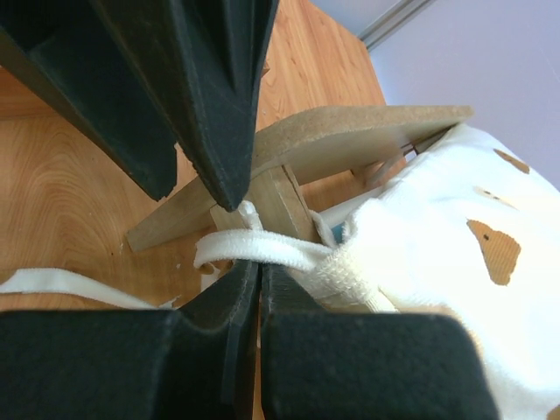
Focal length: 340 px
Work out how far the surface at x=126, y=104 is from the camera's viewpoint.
11.8 cm
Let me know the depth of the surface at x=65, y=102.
10.4 cm
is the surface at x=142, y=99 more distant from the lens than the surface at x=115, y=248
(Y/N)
N
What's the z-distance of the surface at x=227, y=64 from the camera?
9.4 cm
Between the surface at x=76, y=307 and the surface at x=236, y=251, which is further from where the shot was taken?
the surface at x=76, y=307
